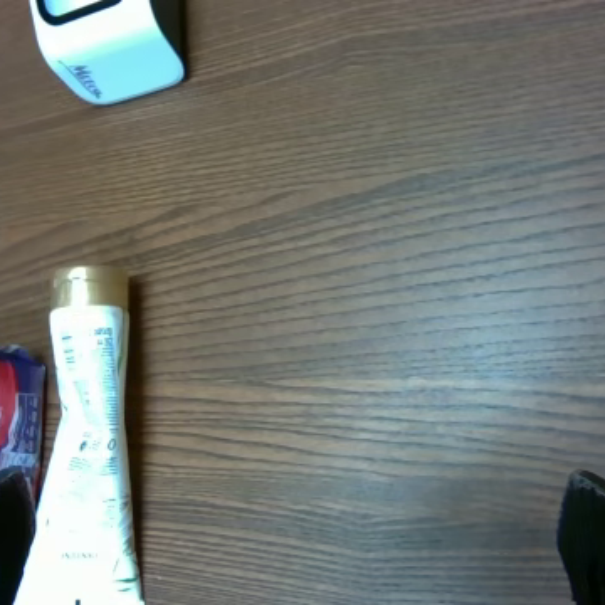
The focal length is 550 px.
<question>Which vertical rule-of-thirds line is the white scanner nearer to: right or left?</question>
<answer>left</answer>
<question>Were the photo printed and hung upside down on a wall, which of the white tube or the white scanner would be seen nearer the floor?</question>
<answer>the white scanner</answer>
<question>If a grasp were aimed at the exact centre of this view, on which side of the white tube would the gripper close, right or left?</question>
<answer>right</answer>
<question>Splitting the photo into two halves along a vertical line through the gripper, is the white tube found in the left or right part?</question>
<answer>left</answer>
